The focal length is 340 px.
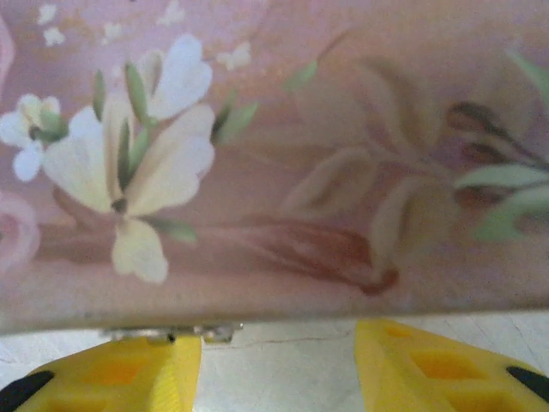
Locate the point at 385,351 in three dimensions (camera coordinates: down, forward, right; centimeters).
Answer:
(3.0, 7.0, 2.4)

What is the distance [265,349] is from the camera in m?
0.12

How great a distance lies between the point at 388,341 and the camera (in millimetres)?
74

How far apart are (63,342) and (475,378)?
154 millimetres

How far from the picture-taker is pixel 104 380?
70 millimetres

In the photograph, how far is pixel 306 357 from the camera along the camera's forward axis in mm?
121

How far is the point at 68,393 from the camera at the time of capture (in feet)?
0.19

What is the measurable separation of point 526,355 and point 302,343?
0.07m

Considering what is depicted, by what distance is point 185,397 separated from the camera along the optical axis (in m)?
0.08

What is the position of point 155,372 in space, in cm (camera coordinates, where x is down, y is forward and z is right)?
(3.2, 6.4, -2.2)

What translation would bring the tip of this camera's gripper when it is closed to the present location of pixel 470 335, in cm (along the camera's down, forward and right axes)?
(0.7, 1.7, 6.4)

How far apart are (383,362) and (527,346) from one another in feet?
0.23

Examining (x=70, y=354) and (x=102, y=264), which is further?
(x=70, y=354)

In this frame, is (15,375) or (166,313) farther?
(15,375)

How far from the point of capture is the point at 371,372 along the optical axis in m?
0.08

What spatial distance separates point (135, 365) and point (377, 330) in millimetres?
54

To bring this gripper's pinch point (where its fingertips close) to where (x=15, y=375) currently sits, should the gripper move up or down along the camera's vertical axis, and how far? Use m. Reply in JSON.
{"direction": "down", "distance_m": 0.040}

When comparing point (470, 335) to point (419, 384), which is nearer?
point (419, 384)

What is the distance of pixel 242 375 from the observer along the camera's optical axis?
0.13m

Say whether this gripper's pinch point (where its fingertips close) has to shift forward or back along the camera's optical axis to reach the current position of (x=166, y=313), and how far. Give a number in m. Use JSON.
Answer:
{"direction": "back", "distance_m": 0.040}

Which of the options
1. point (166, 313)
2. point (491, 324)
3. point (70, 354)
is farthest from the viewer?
point (70, 354)

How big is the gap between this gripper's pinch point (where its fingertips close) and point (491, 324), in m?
0.07

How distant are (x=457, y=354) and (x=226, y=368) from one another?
3.42 inches

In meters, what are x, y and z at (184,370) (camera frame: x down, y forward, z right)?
(0.039, 0.080, -0.021)

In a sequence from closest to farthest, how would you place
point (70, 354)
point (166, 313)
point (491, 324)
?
point (166, 313) → point (491, 324) → point (70, 354)

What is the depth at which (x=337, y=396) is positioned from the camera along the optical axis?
11.8 cm
